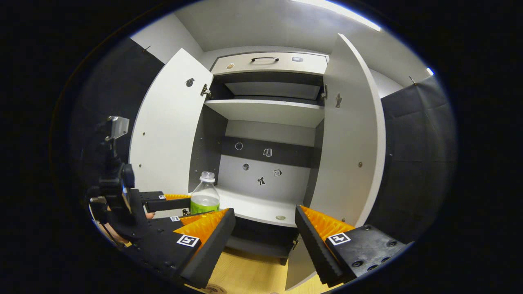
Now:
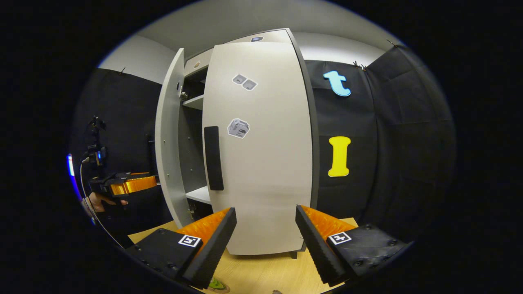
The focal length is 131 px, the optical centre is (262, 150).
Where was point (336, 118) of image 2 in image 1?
hidden
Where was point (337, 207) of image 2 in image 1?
hidden
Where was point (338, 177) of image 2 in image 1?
hidden
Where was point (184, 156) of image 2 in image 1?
[194, 156]
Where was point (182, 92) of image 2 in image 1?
[208, 90]
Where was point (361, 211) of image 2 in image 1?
hidden
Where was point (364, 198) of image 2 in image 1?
hidden
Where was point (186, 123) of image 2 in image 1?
[203, 123]
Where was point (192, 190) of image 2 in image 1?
[192, 191]
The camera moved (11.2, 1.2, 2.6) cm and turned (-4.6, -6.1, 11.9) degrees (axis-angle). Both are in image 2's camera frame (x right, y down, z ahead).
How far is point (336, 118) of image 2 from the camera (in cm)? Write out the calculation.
Same point in image 1: hidden, so can't triangulate
Depth ≈ 82.0 cm
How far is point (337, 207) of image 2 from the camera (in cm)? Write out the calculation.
Same point in image 1: hidden, so can't triangulate
Depth ≈ 85.0 cm
